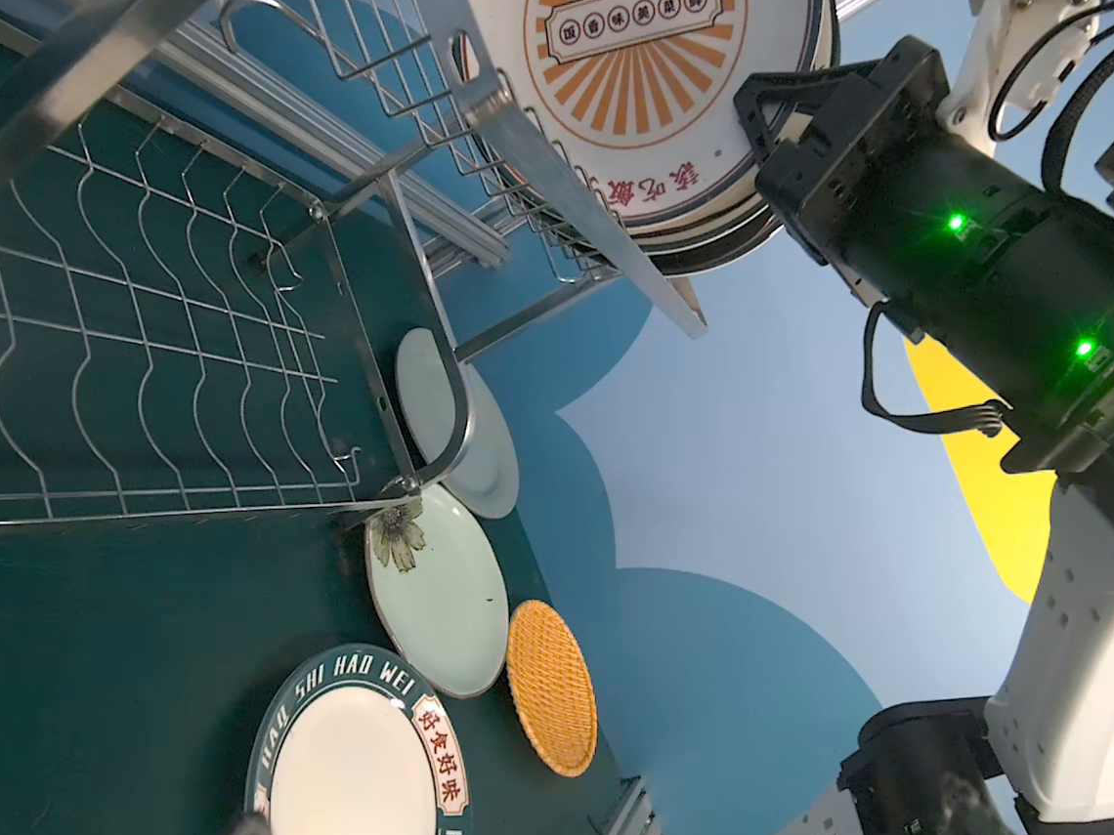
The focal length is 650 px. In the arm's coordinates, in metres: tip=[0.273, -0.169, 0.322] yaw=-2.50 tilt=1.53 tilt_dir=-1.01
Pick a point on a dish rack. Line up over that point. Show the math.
Dish rack: pixel (20, 308)
Spot straight below the gripper: left of the picture
Offset right in the picture: about -0.128 m (measured parallel to the ground, though from here the point appears right of the landing spot)
Offset up in the picture: about 0.284 m
Picture right, in the arm's axes = (cos(yaw), sin(yaw)) = (cos(-2.50), sin(-2.50)) = (-0.801, -0.598)
Picture up, in the arm's axes = (-sin(yaw), cos(yaw)) = (0.598, -0.801)
Move = offset right * picture right + offset up * picture up = -0.128 * (-0.801, -0.598) + 0.284 * (0.598, -0.801) = (0.272, -0.151) m
Target = tip + move = (0.273, -0.169) + (0.272, -0.151) = (0.545, -0.320) m
Distance to move = sqrt(0.272^2 + (-0.151)^2) = 0.311 m
Lined up before the move (within 0.02 m)? 0.311 >= 0.02, so no
